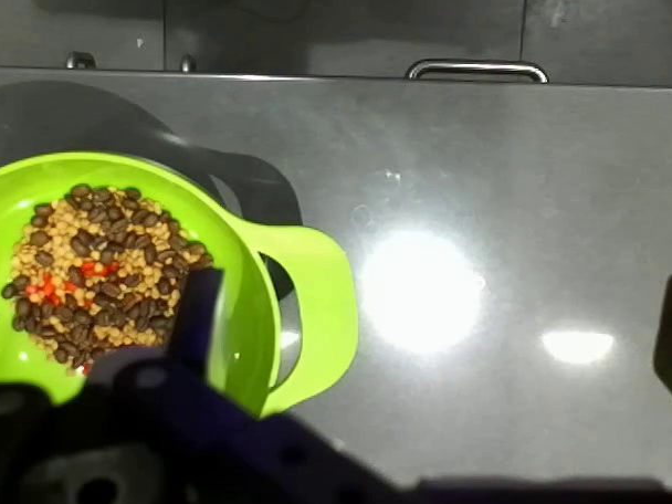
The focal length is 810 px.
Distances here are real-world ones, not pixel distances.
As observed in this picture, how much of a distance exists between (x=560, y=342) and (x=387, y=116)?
17.6 cm

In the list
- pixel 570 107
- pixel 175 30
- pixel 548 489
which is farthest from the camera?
pixel 175 30

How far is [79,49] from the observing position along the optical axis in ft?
3.940

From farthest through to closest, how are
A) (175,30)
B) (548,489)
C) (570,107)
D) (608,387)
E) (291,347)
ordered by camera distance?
(175,30)
(608,387)
(570,107)
(291,347)
(548,489)

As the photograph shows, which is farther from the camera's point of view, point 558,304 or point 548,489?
point 558,304

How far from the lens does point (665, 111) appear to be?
0.483 m

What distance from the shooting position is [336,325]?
1.316 ft

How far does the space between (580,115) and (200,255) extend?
23.5 cm

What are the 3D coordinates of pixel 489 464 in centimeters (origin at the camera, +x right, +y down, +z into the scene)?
(9.5, 13.3, 51.9)

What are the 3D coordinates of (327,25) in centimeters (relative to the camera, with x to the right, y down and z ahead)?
(-1.3, -34.8, 123.3)

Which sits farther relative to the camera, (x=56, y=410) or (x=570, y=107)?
(x=570, y=107)

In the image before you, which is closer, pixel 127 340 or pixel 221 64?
pixel 127 340

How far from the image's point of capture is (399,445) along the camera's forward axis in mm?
510

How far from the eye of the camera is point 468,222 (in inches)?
19.06

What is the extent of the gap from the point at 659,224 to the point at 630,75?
2.921 ft

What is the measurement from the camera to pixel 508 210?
19.12 inches

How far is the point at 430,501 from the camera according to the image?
0.095 m

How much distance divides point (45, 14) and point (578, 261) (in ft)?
3.185

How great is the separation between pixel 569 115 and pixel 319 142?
0.483ft

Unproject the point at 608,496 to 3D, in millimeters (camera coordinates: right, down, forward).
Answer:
(32, 29, 98)

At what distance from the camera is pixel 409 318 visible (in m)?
0.493

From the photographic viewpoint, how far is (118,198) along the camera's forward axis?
44.2 centimetres

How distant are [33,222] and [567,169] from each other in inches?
12.14
